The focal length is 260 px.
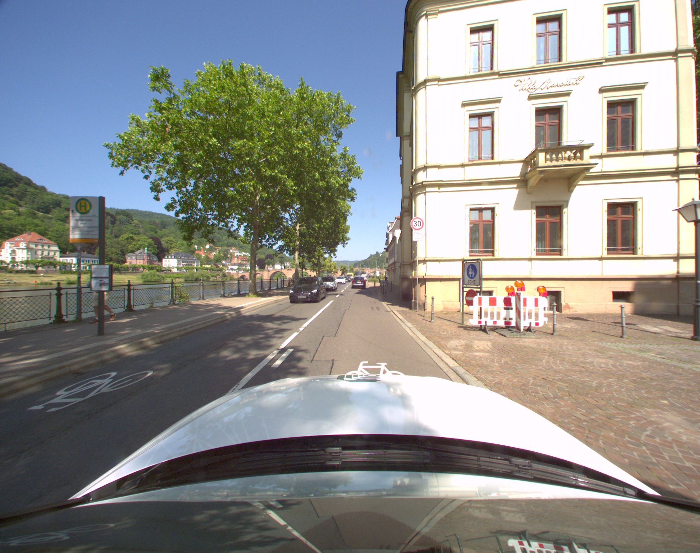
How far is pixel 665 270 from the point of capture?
10.4 metres

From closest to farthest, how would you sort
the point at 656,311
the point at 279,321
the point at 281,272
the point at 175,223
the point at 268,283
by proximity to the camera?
the point at 279,321 < the point at 656,311 < the point at 175,223 < the point at 268,283 < the point at 281,272

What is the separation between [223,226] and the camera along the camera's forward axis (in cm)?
2008

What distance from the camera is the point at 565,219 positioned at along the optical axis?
1094 cm

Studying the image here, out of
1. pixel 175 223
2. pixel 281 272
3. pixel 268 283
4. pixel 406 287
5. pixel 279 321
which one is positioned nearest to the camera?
pixel 279 321

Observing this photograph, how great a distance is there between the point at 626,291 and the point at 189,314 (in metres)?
17.6

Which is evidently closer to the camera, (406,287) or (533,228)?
(533,228)

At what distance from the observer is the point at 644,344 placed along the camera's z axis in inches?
249

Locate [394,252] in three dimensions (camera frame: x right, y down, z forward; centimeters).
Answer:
(675, -371, 4414)

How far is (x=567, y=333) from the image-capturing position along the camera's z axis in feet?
24.3

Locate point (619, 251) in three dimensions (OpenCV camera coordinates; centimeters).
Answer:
(1089, -94, 1077)

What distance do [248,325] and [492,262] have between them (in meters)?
10.1

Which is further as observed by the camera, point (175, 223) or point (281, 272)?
point (281, 272)

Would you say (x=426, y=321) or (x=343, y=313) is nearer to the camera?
(x=426, y=321)

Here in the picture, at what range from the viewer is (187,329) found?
753cm

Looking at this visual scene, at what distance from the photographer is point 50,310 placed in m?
8.05

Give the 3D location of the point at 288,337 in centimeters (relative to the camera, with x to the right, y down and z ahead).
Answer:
(-167, 156, 662)

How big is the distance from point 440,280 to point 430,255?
1.18m

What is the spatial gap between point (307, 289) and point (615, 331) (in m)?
13.0

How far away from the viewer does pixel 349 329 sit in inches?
302

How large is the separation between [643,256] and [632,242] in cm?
67

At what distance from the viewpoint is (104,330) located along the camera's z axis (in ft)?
24.0

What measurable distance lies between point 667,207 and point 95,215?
19371 millimetres
